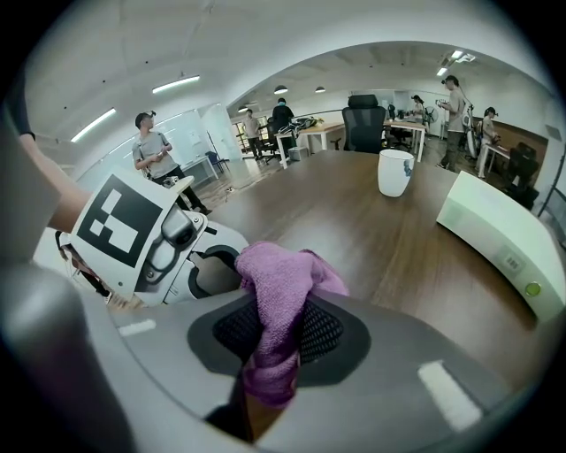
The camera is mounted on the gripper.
Input: quick q: pixel [325, 180] farther from cam than pixel [397, 246]?
[A] No
[B] Yes
Output: B
Input: depth from camera for pixel [401, 258]
[A] 6.1 inches
[B] 8.8 inches
Output: A
Input: Please report the distance between the lens and pixel [376, 149].
[A] 51.3 inches
[B] 76.0 inches
Output: A
Input: Depth order question: does pixel [207, 270] come after pixel [351, 113] going away from the camera?
[A] No
[B] Yes
Output: A
